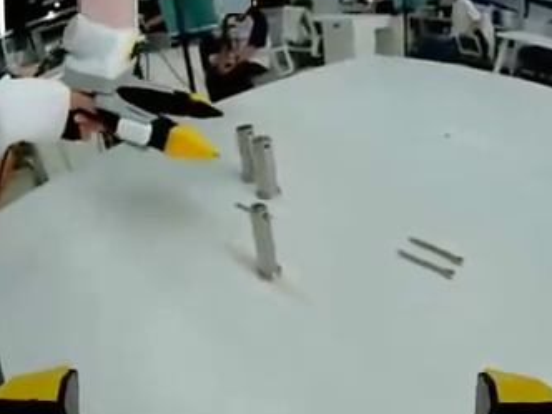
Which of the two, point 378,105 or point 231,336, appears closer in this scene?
point 231,336

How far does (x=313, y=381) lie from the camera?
193 mm

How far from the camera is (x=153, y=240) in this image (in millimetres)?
337

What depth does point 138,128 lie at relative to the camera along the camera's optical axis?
310 millimetres

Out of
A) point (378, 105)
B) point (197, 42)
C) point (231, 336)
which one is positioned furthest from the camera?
point (197, 42)

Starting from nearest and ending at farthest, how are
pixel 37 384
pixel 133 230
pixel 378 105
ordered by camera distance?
pixel 37 384, pixel 133 230, pixel 378 105

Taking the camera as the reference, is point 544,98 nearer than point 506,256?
No

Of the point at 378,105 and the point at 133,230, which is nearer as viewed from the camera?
the point at 133,230

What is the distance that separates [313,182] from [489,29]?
14.368 feet

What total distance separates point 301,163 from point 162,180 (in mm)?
185

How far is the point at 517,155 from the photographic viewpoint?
0.40 meters

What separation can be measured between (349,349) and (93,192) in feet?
1.34

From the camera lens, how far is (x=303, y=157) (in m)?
0.45

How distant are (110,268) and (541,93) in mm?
967

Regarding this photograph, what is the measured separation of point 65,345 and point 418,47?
433.5 centimetres

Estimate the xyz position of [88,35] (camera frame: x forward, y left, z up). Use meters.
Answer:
(0.271, 0.174, 0.165)

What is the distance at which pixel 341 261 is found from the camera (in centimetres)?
28.0

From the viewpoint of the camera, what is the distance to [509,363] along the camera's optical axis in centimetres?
17.4

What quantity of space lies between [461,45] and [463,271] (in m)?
4.28

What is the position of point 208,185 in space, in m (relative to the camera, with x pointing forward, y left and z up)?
(0.420, 0.081, 0.026)

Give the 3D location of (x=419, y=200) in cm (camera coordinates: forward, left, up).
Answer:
(34.1, -14.8, 0.8)

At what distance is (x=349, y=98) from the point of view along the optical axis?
0.66 m

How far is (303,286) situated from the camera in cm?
26.2
